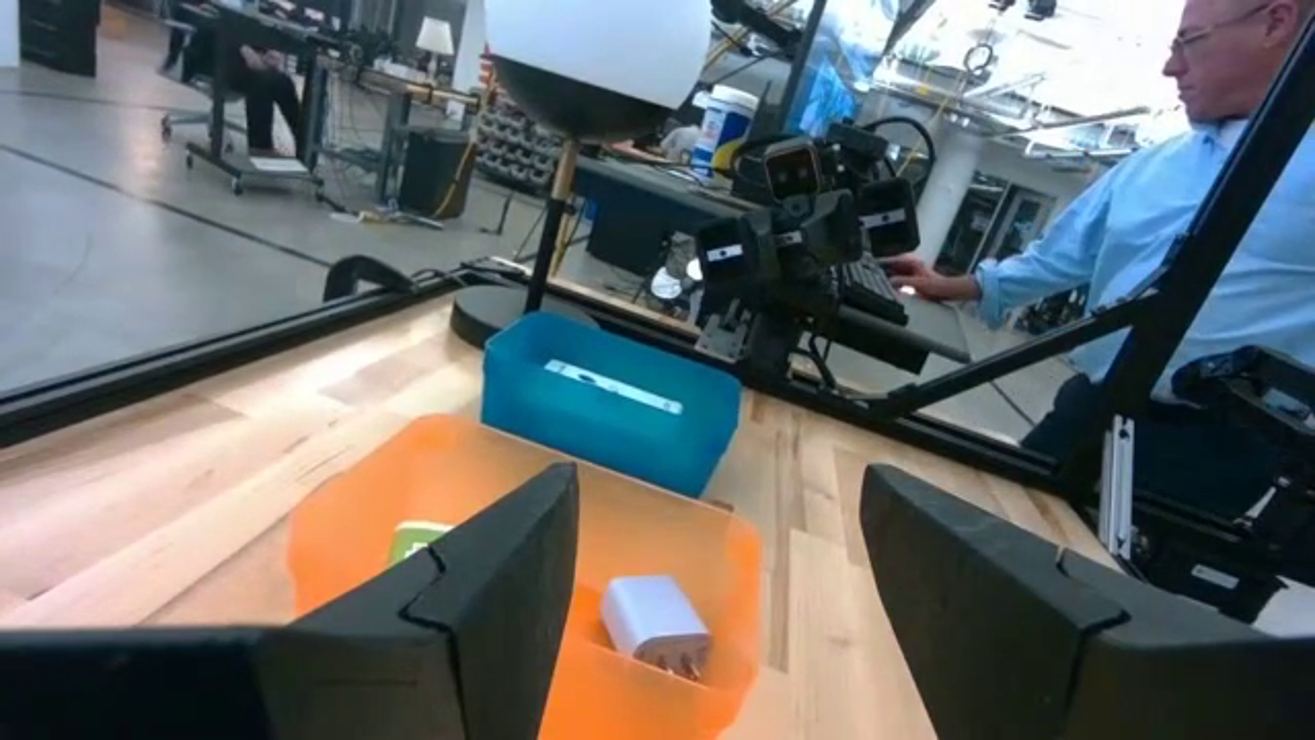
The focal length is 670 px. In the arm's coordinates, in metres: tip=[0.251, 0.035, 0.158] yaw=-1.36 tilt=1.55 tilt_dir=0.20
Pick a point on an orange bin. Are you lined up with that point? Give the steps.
Orange bin: at (352, 523)
Spot straight below the gripper: below the image
Error right in the image ≈ -0.109 m
Error up in the image ≈ 0.153 m
Image right, in the arm's axes = (cos(yaw), sin(yaw)) = (cos(-1.36), sin(-1.36)) = (0.209, -0.978)
Image up, in the arm's axes = (-sin(yaw), cos(yaw)) = (0.978, 0.209)
Move = error right × image right + error up × image up = -0.109 × (0.209, -0.978) + 0.153 × (0.978, 0.209) = (0.127, 0.139) m
Target = tip + move = (0.251, 0.035) + (0.127, 0.139) = (0.378, 0.174) m
Length of the move = √(0.127² + 0.139²) = 0.188 m
Lined up (within 0.02 m)? 0.188 ≥ 0.02, so no
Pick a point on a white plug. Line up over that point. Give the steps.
White plug: at (656, 615)
Spot straight below the gripper: below the image
Error right in the image ≈ 0.032 m
Error up in the image ≈ 0.145 m
Image right, in the arm's axes = (cos(yaw), sin(yaw)) = (cos(-1.36), sin(-1.36)) = (0.209, -0.978)
Image up, in the arm's axes = (-sin(yaw), cos(yaw)) = (0.978, 0.209)
Move = error right × image right + error up × image up = 0.032 × (0.209, -0.978) + 0.145 × (0.978, 0.209) = (0.148, -0.001) m
Target = tip + move = (0.251, 0.035) + (0.148, -0.001) = (0.399, 0.034) m
Length of the move = √(0.148² + (-0.001)²) = 0.148 m
Lined up before moving (within 0.02 m)? 0.148 ≥ 0.02, so no
